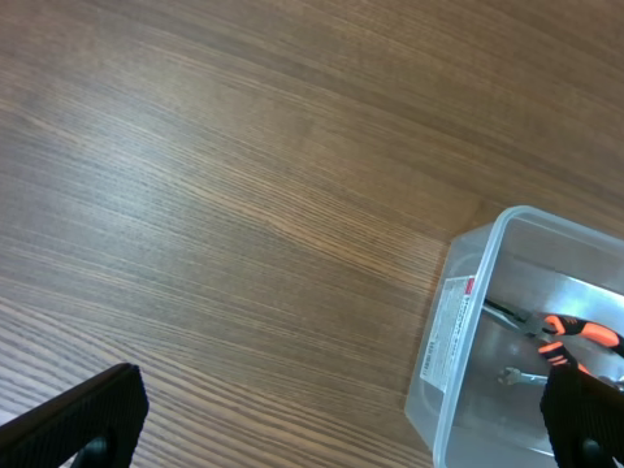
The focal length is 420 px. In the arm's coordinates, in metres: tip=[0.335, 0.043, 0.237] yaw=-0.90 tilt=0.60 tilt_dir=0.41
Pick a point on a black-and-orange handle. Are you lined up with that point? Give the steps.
Black-and-orange handle: at (568, 325)
Spot straight below the gripper: (292, 313)
Error right in the picture ≈ 0.243 m
Error up in the picture ≈ -0.011 m
Picture right, in the arm's axes = (cos(yaw), sin(yaw)) = (cos(-0.90), sin(-0.90)) = (0.622, -0.783)
Picture up, in the arm's axes = (-sin(yaw), cos(yaw)) = (0.783, 0.622)
Move = error right · picture right + error up · picture up = 0.243 · (0.622, -0.783) + (-0.011) · (0.783, 0.622) = (0.143, -0.197) m
Goal = tip + move = (0.335, 0.043) + (0.143, -0.197) = (0.478, -0.154) m
Length of the move = √(0.143² + (-0.197)²) = 0.243 m
Lined up (within 0.02 m)? 0.243 ≥ 0.02, so no
